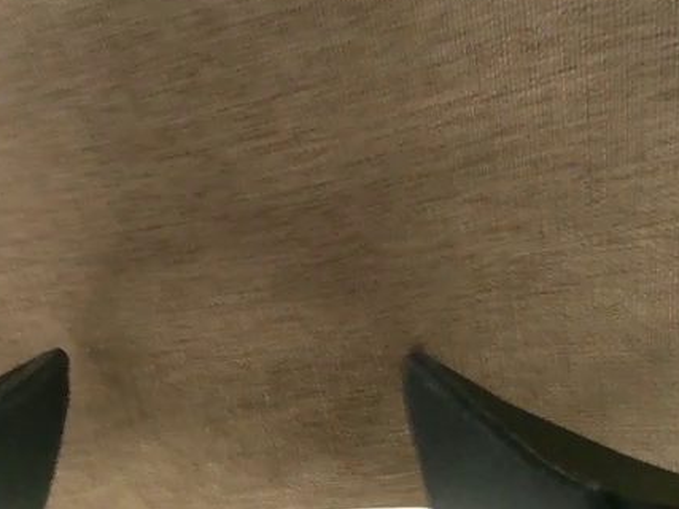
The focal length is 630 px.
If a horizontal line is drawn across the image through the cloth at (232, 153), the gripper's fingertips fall below it.
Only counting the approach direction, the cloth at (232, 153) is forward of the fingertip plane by 2.1 centimetres.
